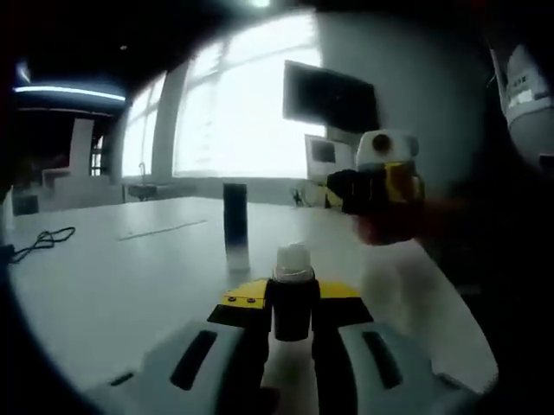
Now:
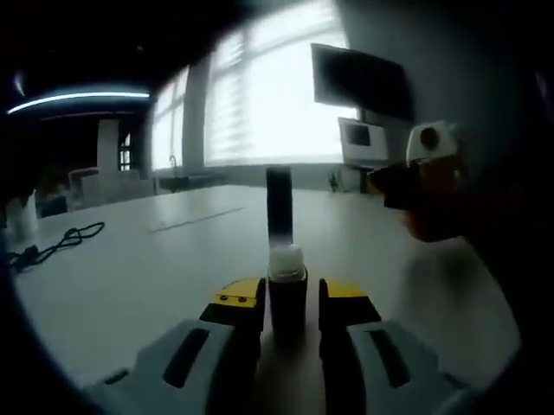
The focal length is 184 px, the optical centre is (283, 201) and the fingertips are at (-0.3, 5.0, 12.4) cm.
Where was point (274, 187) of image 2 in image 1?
[232, 203]
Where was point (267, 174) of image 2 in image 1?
[226, 191]
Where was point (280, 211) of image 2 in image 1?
[238, 224]
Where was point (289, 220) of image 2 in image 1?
[245, 232]
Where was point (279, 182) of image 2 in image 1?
[236, 199]
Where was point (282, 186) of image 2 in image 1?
[240, 203]
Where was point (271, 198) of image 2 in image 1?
[227, 211]
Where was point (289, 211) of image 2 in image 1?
[245, 224]
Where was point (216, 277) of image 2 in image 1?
[187, 287]
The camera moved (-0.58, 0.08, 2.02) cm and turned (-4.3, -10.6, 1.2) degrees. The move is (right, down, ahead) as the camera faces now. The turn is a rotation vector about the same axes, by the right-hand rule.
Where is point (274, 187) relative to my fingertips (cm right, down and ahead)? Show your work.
Same point in image 1: (232, 203)
Lens distortion: small
Corrected for the turn = (232, 203) rotated by (4.3, 10.6, -1.2) degrees = (267, 190)
Disparity in x = 267 - 274 = -7 px, too small to triangulate
Depth by eye ≈ 21.6 cm
Right of the camera = (x - centre x) × depth / focal length = (274 - 283) × 21.6 / 184 = -1.1 cm
Down from the camera = (y - centre y) × depth / focal length = (187 - 201) × 21.6 / 184 = -1.6 cm
Offset = (right, down, depth) - fingertips = (-1.1, -1.6, 21.6) - (-0.3, 5.0, 12.4) = (-0.8, -6.6, 9.2) cm
Between the fingers? no
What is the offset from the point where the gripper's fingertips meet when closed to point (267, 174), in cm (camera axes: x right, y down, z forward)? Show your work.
Same point in image 1: (226, 191)
Lens distortion: small
Corrected for the turn = (226, 191) rotated by (4.3, 10.6, -1.2) degrees = (261, 179)
Disparity in x = 261 - 267 = -6 px, too small to triangulate
Depth by eye ≈ 21.5 cm
Right of the camera = (x - centre x) × depth / focal length = (267 - 283) × 21.5 / 184 = -1.9 cm
Down from the camera = (y - centre y) × depth / focal length = (174 - 201) × 21.5 / 184 = -3.2 cm
Offset = (right, down, depth) - fingertips = (-1.9, -3.2, 21.5) - (-0.3, 5.0, 12.4) = (-1.6, -8.2, 9.1) cm
Between the fingers? no
